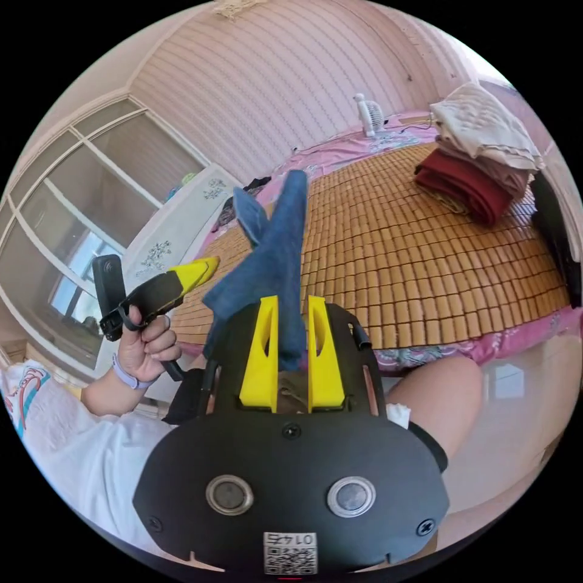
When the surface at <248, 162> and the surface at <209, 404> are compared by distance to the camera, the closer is the surface at <209, 404>.
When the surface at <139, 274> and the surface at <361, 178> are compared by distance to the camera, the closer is the surface at <361, 178>.
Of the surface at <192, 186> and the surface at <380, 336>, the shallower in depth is the surface at <380, 336>.
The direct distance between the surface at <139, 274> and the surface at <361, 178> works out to 63.1 inches.
